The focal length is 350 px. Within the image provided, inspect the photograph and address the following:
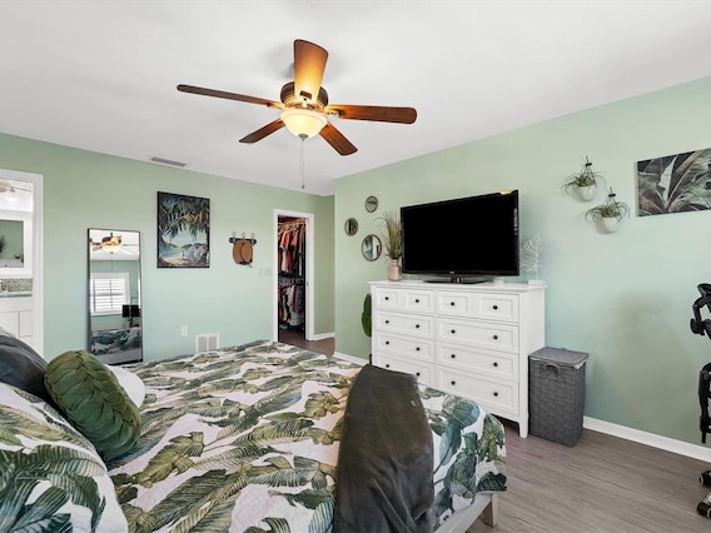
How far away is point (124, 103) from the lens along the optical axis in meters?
2.70

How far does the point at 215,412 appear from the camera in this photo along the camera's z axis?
4.97 ft

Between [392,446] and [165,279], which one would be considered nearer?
[392,446]

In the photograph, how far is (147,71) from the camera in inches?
88.9

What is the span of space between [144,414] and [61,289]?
10.0 ft

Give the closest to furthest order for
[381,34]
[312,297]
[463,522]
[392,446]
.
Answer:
[392,446], [463,522], [381,34], [312,297]

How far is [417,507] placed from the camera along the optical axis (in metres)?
1.10

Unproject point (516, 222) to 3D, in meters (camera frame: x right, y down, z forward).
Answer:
(1.33, -0.37, 2.83)

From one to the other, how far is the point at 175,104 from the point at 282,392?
2.33 m

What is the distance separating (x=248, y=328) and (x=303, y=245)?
180cm

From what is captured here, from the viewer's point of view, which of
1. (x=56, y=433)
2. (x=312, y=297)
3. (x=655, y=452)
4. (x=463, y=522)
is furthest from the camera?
(x=312, y=297)

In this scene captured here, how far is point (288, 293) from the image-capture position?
21.1 feet

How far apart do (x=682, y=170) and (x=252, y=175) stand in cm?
447

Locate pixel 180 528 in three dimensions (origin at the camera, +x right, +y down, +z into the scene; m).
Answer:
(-0.42, 0.63, 0.85)

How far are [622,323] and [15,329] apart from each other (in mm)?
5853

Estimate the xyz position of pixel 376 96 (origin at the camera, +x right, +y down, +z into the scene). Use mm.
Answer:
(153, -1230, 2520)

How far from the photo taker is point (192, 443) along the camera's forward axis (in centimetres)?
126

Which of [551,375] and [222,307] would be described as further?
[222,307]

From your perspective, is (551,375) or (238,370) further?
(551,375)

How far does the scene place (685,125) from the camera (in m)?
2.31

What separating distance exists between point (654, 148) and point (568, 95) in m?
0.70

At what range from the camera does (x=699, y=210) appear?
7.40 ft

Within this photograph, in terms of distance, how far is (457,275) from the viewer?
3.31 m
